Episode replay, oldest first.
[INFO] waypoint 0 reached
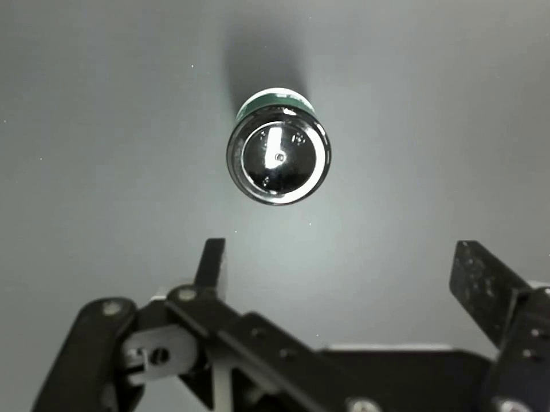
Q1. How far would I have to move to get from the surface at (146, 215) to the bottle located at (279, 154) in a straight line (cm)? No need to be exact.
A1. ~19 centimeters

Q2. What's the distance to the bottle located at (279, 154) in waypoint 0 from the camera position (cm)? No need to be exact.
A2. ~25 centimeters

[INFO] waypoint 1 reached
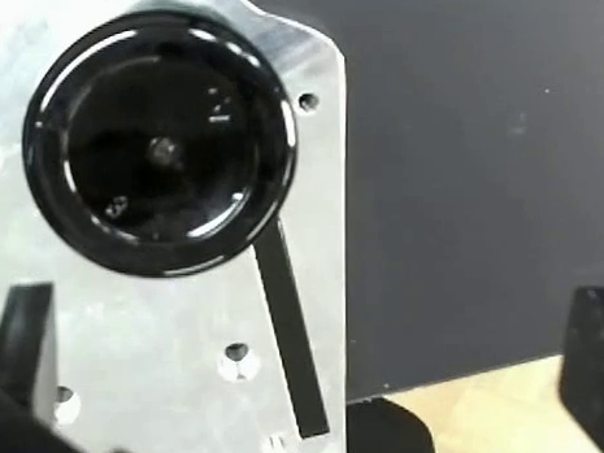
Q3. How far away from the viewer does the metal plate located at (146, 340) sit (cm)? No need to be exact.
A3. ~37 centimeters

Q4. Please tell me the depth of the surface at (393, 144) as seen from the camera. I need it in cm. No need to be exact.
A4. ~37 centimeters

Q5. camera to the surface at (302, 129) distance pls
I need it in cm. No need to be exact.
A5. ~34 centimeters

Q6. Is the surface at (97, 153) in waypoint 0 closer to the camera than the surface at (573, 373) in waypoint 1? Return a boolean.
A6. false

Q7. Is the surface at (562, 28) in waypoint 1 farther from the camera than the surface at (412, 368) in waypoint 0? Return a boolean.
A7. true

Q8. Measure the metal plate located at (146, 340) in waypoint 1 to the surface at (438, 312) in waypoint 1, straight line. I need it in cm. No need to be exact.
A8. ~12 centimeters

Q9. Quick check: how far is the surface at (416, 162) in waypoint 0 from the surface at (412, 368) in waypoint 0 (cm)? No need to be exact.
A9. ~31 centimeters

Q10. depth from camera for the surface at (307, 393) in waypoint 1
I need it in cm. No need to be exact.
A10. ~39 centimeters

